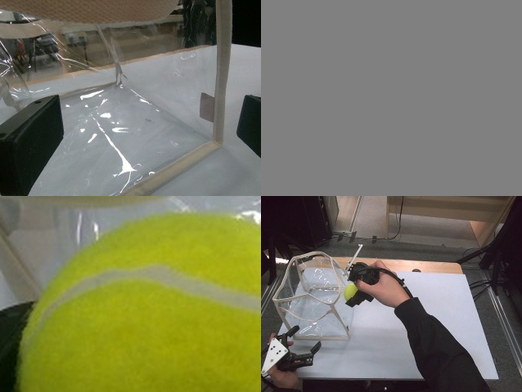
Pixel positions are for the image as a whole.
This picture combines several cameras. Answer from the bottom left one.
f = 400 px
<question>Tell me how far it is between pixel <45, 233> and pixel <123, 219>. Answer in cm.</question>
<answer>6.3 cm</answer>
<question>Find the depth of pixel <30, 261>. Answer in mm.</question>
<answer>The camera is 324 mm from pixel <30, 261>.</answer>
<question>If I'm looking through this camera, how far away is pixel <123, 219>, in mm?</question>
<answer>Estimated at 330 mm.</answer>
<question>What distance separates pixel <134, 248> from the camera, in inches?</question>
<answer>Maybe 2.8 in.</answer>
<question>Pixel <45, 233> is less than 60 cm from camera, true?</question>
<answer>yes</answer>
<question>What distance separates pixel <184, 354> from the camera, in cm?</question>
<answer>It's 5.8 cm away.</answer>
